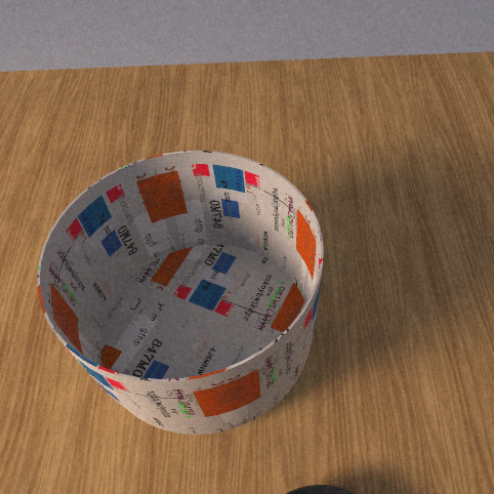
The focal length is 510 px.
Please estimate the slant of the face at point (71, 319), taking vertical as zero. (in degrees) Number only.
1
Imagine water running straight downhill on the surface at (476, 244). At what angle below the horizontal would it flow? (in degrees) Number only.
0
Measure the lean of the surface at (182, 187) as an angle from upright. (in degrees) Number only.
1
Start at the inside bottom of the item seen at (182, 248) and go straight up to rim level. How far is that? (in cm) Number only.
9.3
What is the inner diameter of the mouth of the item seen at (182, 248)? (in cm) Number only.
15.5
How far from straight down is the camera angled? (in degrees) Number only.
37
